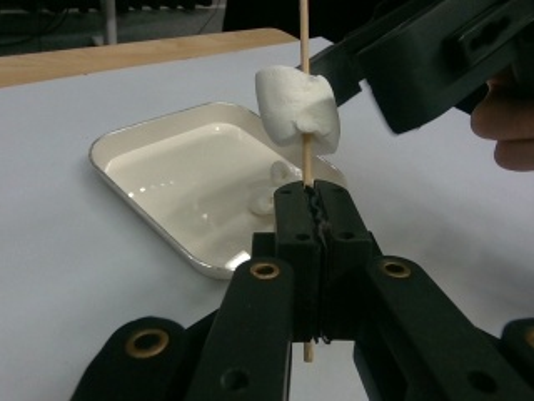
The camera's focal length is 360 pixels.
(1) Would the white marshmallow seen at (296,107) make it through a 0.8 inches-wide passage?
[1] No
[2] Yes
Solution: 1
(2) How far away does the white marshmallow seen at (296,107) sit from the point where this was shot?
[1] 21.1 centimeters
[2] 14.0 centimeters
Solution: 2
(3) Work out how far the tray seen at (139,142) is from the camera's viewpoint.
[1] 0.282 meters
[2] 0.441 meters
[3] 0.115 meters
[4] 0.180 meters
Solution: 1
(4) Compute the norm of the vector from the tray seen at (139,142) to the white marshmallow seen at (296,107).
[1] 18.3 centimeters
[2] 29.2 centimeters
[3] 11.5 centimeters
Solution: 1
